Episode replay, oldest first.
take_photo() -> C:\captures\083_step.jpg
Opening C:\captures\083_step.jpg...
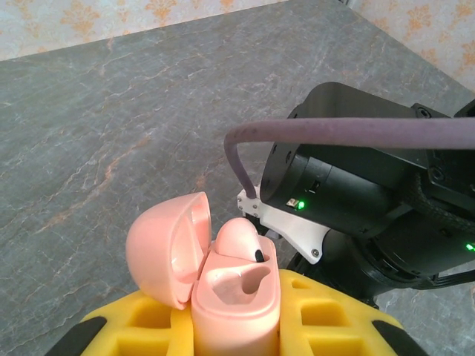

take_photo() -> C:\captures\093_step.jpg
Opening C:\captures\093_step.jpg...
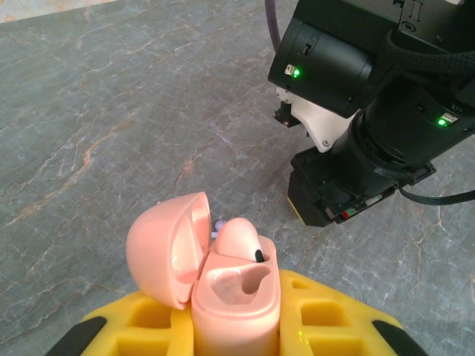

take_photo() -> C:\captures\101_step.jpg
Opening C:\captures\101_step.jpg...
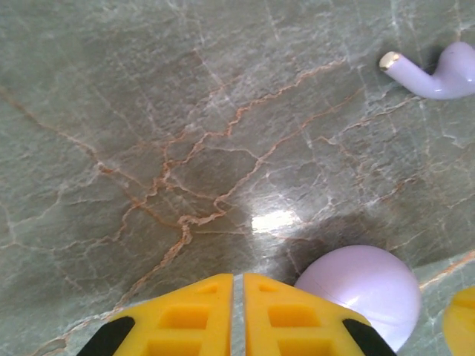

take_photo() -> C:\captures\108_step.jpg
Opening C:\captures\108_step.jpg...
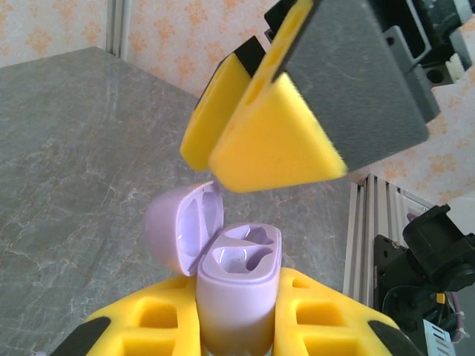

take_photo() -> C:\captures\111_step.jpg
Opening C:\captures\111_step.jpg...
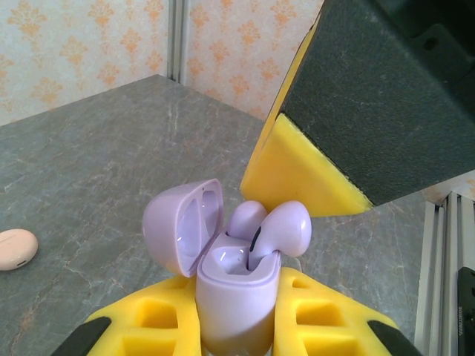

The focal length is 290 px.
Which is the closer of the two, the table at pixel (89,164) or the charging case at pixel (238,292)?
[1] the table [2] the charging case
[2]
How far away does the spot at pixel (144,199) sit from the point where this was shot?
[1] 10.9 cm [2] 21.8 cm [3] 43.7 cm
[3]
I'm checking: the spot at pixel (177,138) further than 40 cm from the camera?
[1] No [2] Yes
[2]
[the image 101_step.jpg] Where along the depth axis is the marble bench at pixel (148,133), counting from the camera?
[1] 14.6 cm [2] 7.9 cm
[2]
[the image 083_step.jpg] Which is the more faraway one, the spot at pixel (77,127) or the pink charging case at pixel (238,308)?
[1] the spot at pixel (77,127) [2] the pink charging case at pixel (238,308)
[1]
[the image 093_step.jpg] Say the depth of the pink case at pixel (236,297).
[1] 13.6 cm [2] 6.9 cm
[2]
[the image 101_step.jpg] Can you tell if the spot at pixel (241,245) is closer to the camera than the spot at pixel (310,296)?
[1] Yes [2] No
[2]
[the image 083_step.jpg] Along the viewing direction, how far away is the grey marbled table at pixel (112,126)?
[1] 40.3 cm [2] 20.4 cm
[1]
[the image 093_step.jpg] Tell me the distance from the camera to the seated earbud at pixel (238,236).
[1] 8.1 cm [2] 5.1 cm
[1]
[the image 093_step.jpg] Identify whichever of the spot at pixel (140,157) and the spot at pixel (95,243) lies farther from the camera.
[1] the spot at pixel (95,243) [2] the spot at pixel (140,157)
[2]
